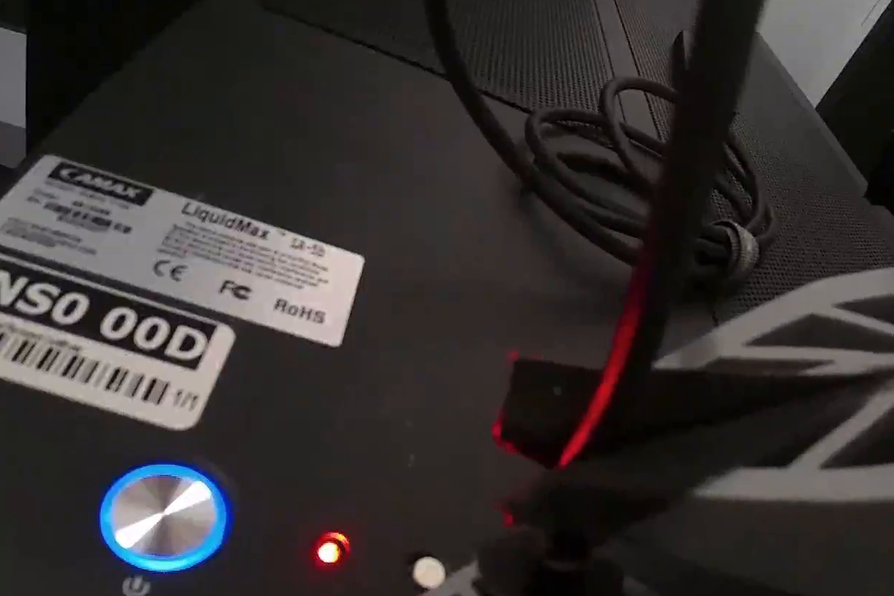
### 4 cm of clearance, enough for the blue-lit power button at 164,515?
Yes

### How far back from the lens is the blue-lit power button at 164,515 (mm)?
It's about 98 mm away.

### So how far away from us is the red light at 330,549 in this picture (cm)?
Roughly 10.7 cm.

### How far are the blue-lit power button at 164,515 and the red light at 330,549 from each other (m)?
Best guess: 0.025 m.

